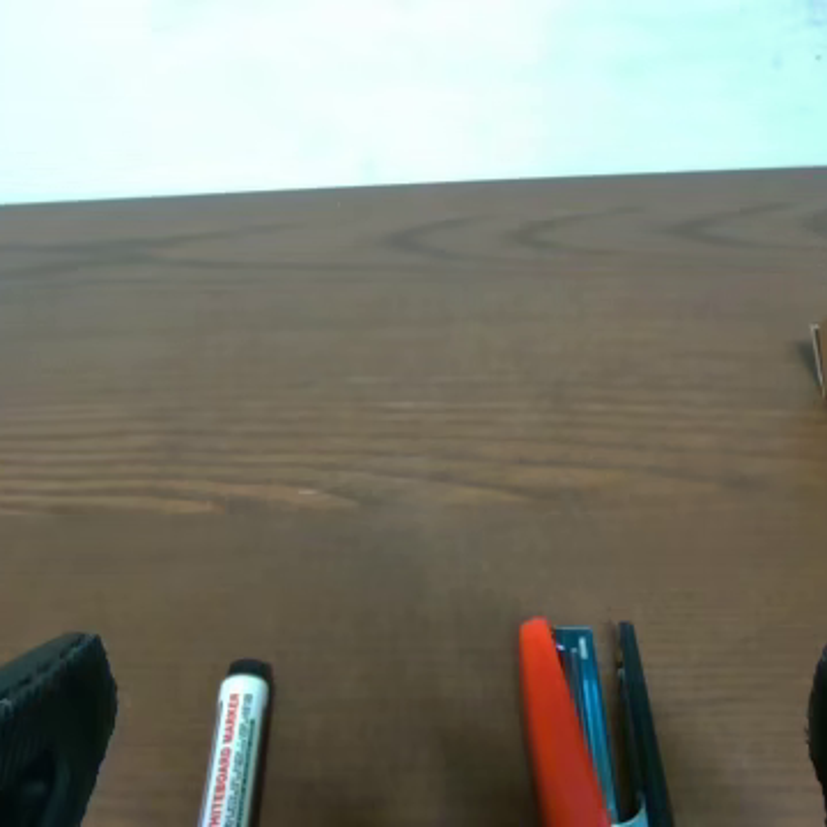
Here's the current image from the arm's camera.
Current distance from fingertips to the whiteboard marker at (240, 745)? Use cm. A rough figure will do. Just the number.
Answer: 17
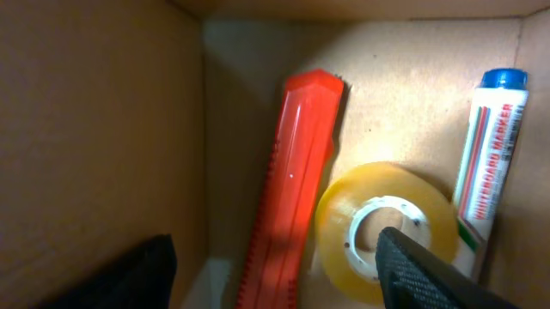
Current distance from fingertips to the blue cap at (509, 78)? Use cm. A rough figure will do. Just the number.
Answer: 11
